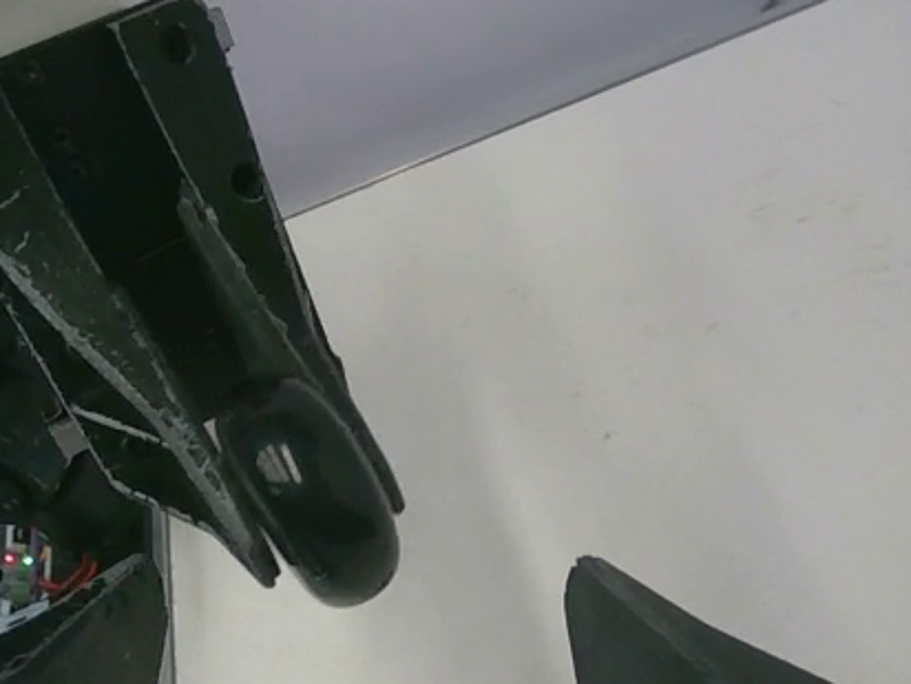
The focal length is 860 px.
Prompt: In which lateral direction, left or right, does the dark glossy earbud near (295,454) sit relative to the gripper?
Response: From what I can see, left.

Prompt: distance from camera to the dark glossy earbud near (295,454), in centimeters? Round it.
Response: 15 cm, roughly.

